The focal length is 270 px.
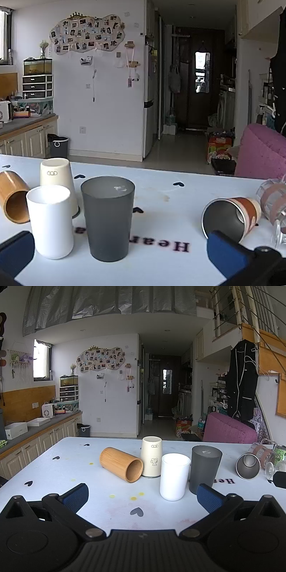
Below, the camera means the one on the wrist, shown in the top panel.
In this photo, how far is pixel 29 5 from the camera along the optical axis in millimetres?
2665

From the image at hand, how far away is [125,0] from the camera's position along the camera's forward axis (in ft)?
8.34

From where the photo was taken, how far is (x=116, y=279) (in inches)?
12.23

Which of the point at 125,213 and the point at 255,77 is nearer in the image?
the point at 125,213

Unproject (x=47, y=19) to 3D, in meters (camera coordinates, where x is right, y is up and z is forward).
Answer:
(-1.065, 1.445, 2.712)

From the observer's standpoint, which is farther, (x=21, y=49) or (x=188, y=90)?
(x=188, y=90)

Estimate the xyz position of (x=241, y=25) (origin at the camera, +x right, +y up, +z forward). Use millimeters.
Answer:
(962, 1157, 2304)

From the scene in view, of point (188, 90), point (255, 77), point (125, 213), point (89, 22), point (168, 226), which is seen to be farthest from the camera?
point (188, 90)

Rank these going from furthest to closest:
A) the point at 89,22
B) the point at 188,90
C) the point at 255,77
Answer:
the point at 188,90, the point at 89,22, the point at 255,77

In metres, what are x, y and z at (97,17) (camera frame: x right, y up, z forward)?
(-0.463, 1.365, 2.632)

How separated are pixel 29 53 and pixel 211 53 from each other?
2.94 m

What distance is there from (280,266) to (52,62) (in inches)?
122.49

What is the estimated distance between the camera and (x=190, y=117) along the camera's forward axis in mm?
4643

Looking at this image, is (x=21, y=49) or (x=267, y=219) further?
(x=21, y=49)

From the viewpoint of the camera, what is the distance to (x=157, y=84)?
11.497 ft

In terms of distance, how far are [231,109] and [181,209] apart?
10.078 ft

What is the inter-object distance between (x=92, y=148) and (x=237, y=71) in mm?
1802

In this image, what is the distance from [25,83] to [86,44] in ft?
2.68

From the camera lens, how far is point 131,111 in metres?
2.85

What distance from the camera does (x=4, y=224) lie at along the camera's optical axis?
16.28 inches

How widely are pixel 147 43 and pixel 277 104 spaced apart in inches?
72.27

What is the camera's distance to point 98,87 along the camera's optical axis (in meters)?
2.83

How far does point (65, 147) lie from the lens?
290.4 centimetres
